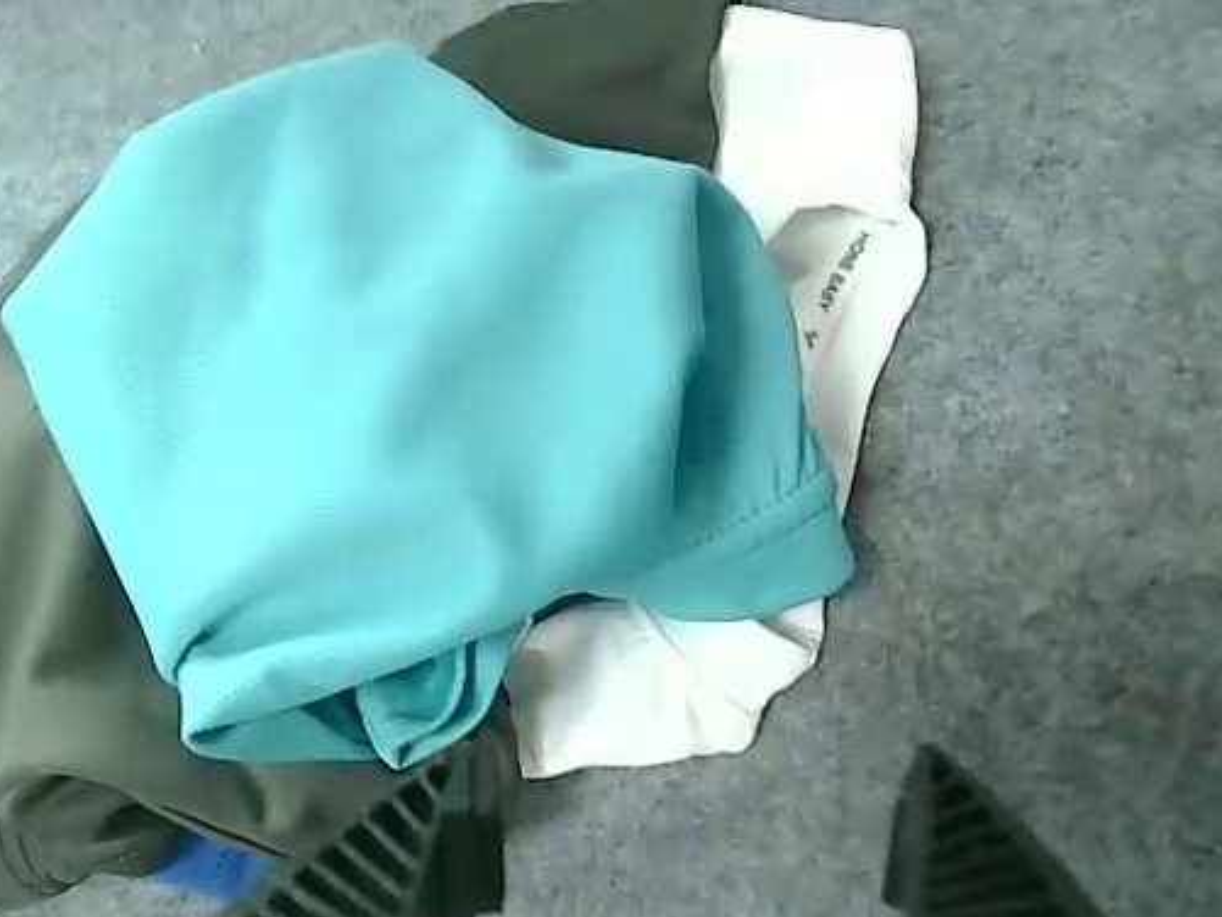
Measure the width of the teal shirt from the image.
15.7 cm
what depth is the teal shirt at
21.4 cm
